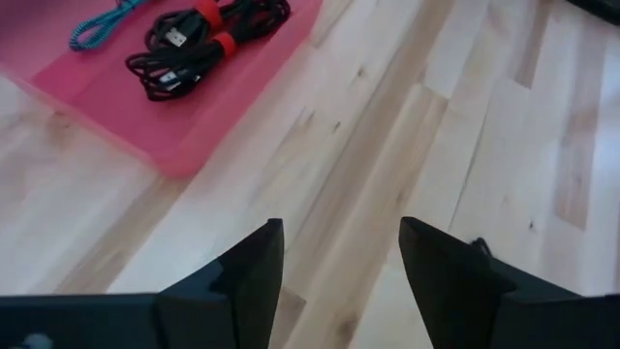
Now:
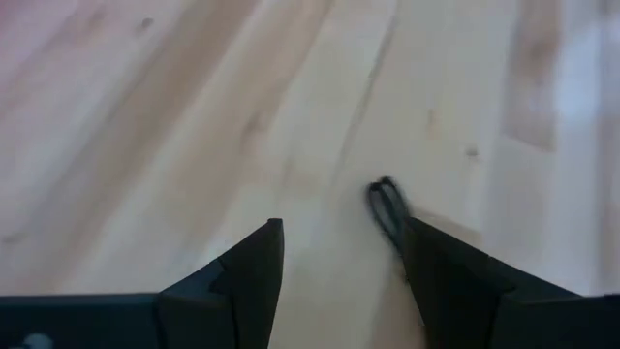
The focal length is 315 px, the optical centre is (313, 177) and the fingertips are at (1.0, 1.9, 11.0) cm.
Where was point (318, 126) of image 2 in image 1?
[438, 201]
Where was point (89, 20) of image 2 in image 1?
[306, 121]
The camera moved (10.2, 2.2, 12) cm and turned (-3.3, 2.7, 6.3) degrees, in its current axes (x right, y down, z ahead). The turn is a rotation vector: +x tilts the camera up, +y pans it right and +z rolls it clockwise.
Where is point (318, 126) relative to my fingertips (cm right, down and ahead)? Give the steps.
Same point in image 1: (438, 201)
Lens distortion: small
Corrected for the turn = (438, 201) rotated by (3.3, -2.7, -6.3) degrees = (422, 170)
Parallax in x = 422 - 318 = 104 px
Pixels from centre = 422 - 313 = 109 px
Depth = (focal length * move right - pixels from centre * move ahead) / parallax = (315 * 10.2 - 109 * 12) / 104 = (3213 - 1308) / 104 = 1905 / 104 = 18.3 cm
Right of the camera = (x - centre x) * depth / focal length = (318 - 313) * 18.3 / 315 = 0.3 cm
Down from the camera = (y - centre y) * depth / focal length = (126 - 177) * 18.3 / 315 = -3.0 cm
Offset = (right, down, depth) - fingertips = (0.3, -3.0, 18.3) - (1.0, 1.9, 11.0) = (-0.7, -4.9, 7.3) cm
Would closing now pinch that exact spot? no
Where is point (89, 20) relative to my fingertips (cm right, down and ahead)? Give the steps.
Same point in image 1: (306, 121)
Lens distortion: small
Corrected for the turn = (306, 121) rotated by (3.3, -2.7, -6.3) degrees = (284, 104)
Parallax in x = 284 - 89 = 195 px
Pixels from centre = 284 - 313 = -29 px
Depth = (focal length * move right - pixels from centre * move ahead) / parallax = (315 * 10.2 - (-29) * 12) / 195 = (3213 - (-348)) / 195 = 3561 / 195 = 18.3 cm
Right of the camera: about -13.2 cm
Down from the camera: about -9.2 cm
Offset = (right, down, depth) - fingertips = (-13.2, -9.2, 18.3) - (1.0, 1.9, 11.0) = (-14.2, -11.1, 7.3) cm
Would closing now pinch that exact spot? no
